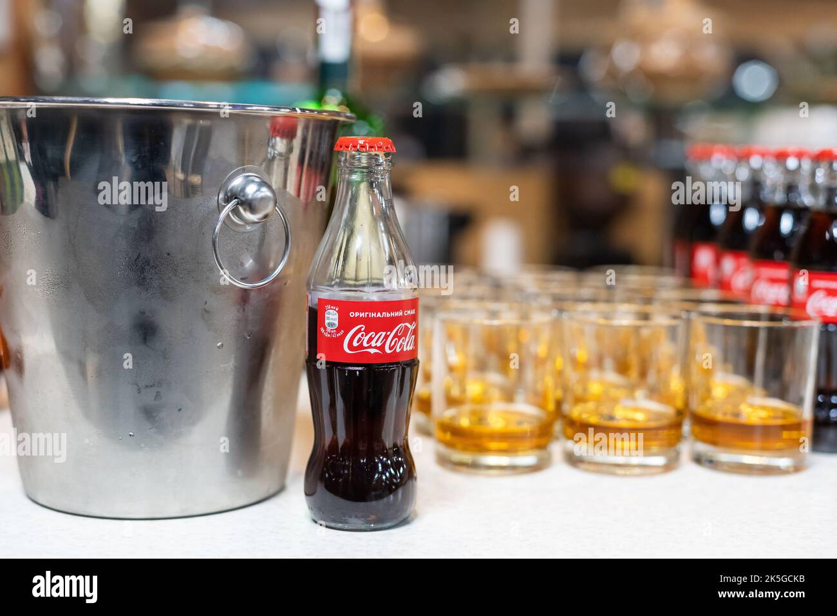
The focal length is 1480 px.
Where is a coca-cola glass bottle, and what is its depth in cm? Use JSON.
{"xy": [362, 351], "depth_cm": 75.3}
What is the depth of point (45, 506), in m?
0.800
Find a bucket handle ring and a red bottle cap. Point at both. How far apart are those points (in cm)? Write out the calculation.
Bucket handle ring: at (256, 216), depth ~ 75.5 cm
Red bottle cap: at (364, 144), depth ~ 75.0 cm
Gap across the image ~ 6.6 cm
Depth gap = 75.5 - 75.0 = 0.5 cm
Total distance = sqrt(gap across the image**2 + depth gap**2) = sqrt(6.6**2 + 0.5**2) = 6.6 cm
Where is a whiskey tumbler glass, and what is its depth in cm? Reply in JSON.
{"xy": [752, 388], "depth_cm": 89.9}
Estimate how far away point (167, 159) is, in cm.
73.5
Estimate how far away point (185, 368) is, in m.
0.759
